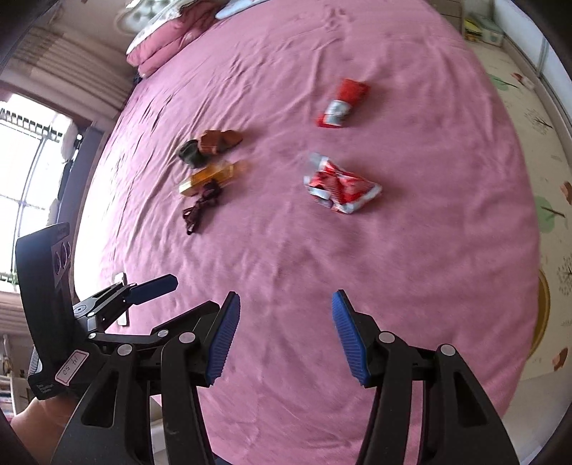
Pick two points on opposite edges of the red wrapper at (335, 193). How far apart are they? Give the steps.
True span ≈ 5.1 cm
Endpoints: (328, 207), (347, 171)
Span in the image = √((347 − 328)² + (207 − 171)²) = 41 px
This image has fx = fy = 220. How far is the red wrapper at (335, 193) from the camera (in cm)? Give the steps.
Distance = focal length × true span ÷ span in the image = 220 × 5.1 ÷ 41 = 27.4 cm
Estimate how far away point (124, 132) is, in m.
0.869
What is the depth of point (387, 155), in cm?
25.2
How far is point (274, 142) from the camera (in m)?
0.339
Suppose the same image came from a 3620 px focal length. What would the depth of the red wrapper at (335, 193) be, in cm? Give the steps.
Distance = focal length × true span ÷ span in the image = 3620 × 5.1 ÷ 41 = 450.3 cm
